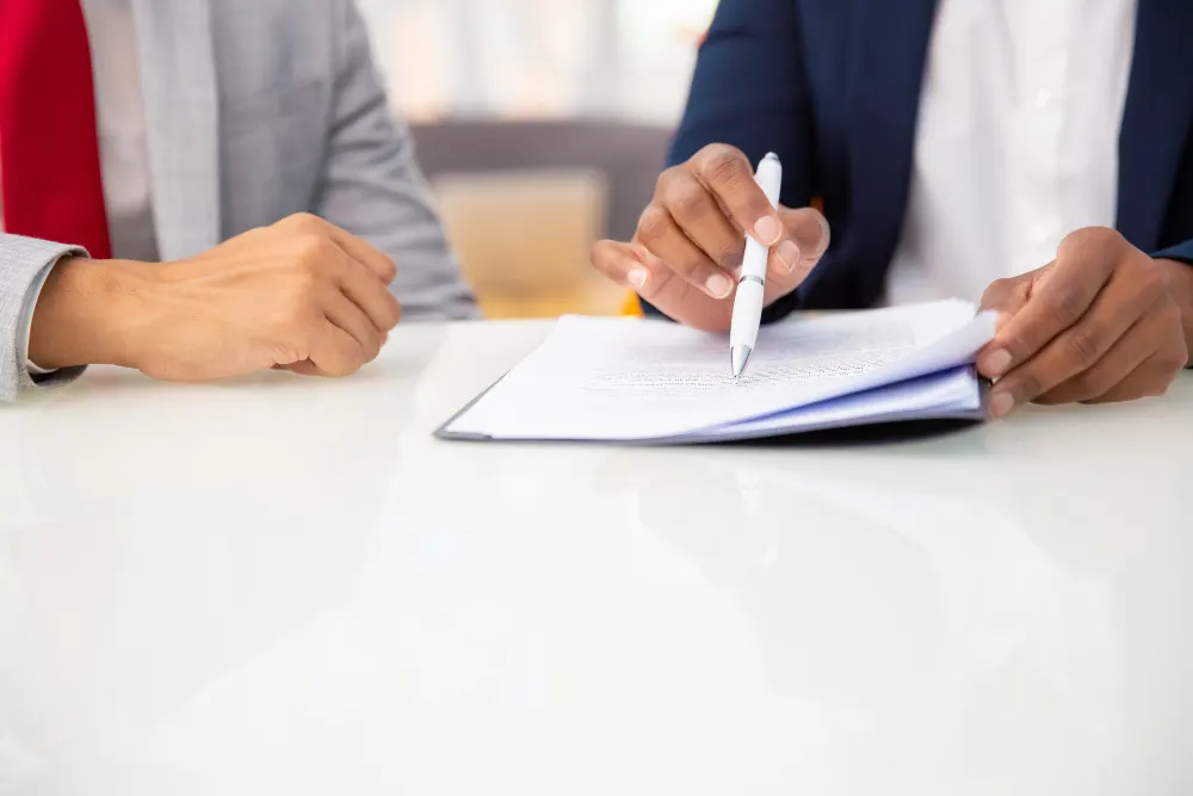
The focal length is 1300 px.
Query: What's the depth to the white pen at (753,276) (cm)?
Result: 74.1 centimeters.
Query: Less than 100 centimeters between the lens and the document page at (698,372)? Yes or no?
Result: Yes.
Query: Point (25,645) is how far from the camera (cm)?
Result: 49.8 centimeters.
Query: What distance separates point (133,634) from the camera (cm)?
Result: 50.2 centimeters.
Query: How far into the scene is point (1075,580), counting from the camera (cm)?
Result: 51.9 centimeters.
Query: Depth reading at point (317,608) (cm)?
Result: 51.2 centimeters.
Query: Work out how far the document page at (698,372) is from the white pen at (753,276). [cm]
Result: 6.3 centimeters.
